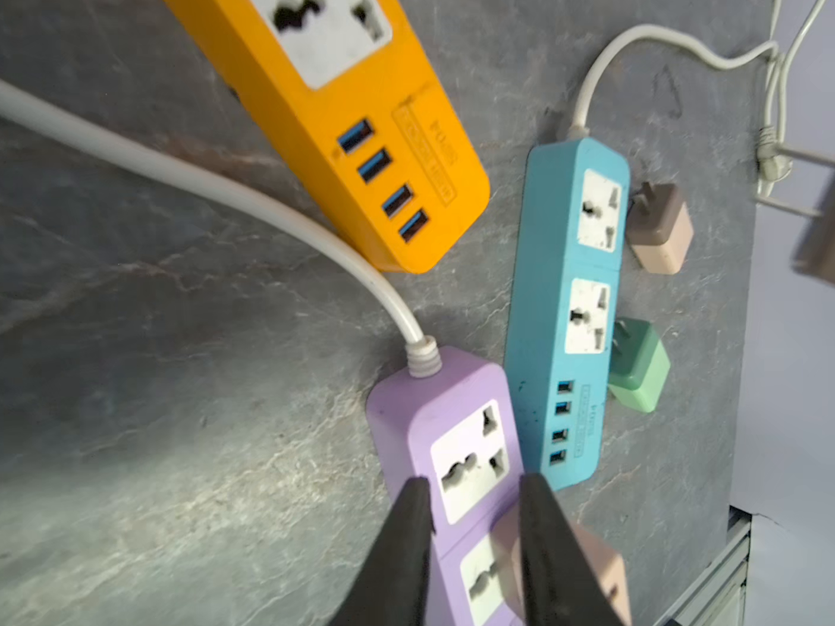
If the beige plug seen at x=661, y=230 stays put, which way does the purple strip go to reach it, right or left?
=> right
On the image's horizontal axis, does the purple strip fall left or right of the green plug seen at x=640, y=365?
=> left
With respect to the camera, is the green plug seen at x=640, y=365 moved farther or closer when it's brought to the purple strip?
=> closer
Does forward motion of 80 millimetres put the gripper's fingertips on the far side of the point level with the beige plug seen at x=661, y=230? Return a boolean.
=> false
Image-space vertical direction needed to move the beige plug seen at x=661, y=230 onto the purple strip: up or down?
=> down
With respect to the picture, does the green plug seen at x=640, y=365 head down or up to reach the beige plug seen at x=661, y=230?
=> up
